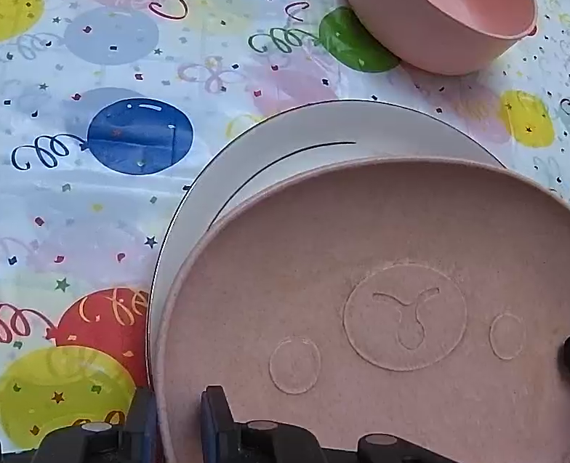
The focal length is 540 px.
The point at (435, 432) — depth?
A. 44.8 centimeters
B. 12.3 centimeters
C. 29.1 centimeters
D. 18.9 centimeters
D
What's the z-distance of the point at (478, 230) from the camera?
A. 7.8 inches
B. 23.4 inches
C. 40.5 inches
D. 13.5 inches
A
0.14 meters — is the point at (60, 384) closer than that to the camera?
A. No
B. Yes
A
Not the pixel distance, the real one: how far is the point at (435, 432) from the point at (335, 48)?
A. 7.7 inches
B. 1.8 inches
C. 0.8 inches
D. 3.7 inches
A
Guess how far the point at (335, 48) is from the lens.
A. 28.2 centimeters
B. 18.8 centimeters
A
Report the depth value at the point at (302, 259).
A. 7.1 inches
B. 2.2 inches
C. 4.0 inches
A
